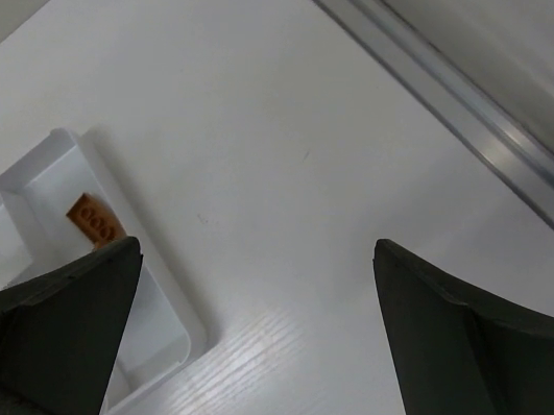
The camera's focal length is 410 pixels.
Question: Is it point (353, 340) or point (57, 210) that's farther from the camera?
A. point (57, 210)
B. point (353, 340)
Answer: A

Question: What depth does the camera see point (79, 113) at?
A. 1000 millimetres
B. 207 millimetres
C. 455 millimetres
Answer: C

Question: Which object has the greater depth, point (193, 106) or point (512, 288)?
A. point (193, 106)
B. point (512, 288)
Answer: A

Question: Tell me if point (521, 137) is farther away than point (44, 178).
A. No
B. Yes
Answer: A

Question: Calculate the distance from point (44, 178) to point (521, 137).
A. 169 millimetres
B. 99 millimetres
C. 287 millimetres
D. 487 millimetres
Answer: D

